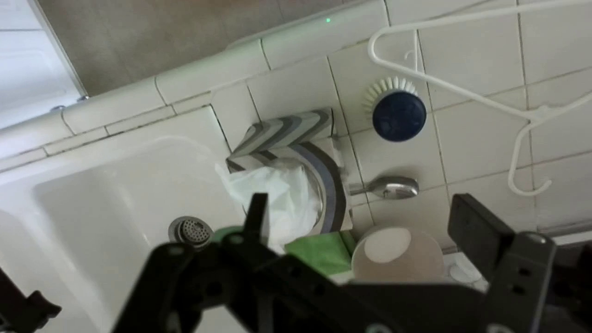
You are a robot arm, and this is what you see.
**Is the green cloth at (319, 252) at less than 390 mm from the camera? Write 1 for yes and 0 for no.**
0

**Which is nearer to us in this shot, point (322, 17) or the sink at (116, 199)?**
point (322, 17)

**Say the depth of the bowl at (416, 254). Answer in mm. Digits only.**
498

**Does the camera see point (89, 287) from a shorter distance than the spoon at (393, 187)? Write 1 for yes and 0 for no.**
0

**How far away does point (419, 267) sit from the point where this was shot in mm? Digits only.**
493

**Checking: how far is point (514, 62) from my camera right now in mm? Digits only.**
409

